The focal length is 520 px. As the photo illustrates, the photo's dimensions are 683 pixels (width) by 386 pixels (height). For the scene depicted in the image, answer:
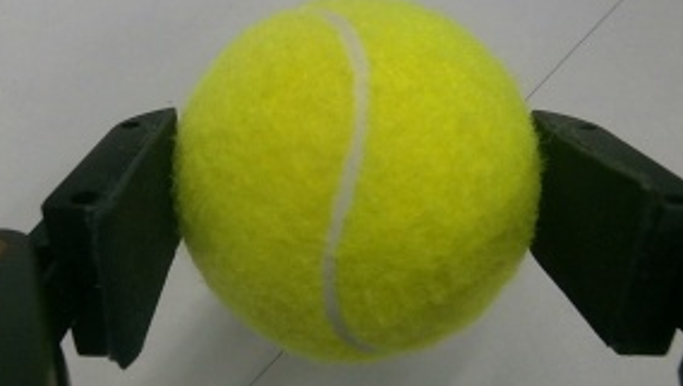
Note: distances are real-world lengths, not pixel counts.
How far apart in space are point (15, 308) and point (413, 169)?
0.181ft

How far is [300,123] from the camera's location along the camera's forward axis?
0.253ft

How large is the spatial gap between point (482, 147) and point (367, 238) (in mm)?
23

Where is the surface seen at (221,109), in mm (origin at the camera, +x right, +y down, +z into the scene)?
(-20, -14, 84)

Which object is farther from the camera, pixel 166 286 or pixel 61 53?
pixel 61 53

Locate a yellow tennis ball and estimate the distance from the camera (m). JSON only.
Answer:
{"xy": [355, 176], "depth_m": 0.076}

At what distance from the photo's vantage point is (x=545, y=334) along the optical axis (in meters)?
0.159

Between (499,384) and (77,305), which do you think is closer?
(77,305)

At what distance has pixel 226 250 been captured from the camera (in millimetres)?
85

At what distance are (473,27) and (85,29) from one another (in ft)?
0.464

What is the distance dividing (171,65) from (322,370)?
0.369ft

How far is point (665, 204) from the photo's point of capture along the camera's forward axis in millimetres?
75

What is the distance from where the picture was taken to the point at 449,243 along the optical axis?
0.079m

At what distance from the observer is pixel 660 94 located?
0.646 feet

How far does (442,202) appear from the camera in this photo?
7.8cm

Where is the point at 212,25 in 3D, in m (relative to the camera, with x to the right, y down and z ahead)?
(-0.047, -0.060, 0.185)

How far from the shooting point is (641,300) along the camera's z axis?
0.265 feet

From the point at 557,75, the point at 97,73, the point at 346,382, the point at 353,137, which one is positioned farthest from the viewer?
the point at 557,75
